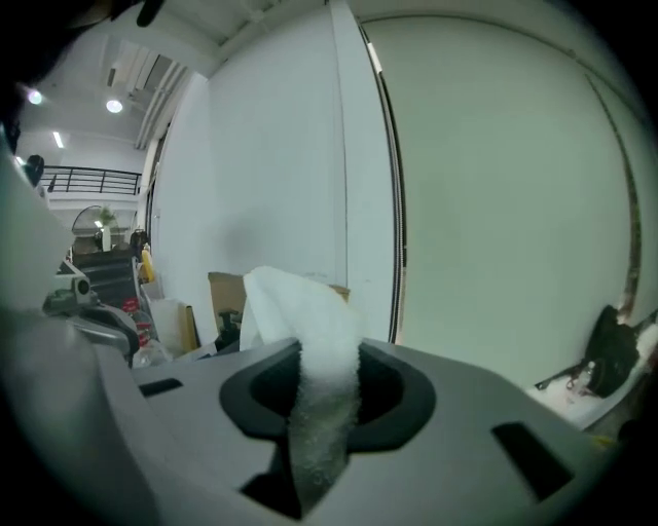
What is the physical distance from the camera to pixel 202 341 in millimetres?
721

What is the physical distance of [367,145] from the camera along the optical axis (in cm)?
27.2

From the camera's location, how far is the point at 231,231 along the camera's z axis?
0.494m

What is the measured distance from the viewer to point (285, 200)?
395 mm

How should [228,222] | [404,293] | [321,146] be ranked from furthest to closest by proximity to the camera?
1. [228,222]
2. [404,293]
3. [321,146]

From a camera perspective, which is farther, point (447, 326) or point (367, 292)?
point (447, 326)

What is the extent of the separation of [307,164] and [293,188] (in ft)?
0.237

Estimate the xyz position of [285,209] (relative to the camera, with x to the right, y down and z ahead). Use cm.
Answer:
(-11.6, -13.8, 39.6)

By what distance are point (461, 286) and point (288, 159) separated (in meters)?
0.605

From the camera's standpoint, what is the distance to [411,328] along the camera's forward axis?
1.322 ft

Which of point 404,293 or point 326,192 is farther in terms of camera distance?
point 404,293

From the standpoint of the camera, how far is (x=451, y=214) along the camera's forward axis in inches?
13.99

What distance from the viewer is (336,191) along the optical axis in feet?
1.086

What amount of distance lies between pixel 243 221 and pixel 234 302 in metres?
0.277

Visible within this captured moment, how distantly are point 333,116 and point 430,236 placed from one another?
0.415 metres

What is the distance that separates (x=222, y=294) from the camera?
51.1cm

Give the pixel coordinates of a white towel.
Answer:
[309, 338]

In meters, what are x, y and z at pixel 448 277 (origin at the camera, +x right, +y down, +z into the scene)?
(0.337, 0.049, 0.367)
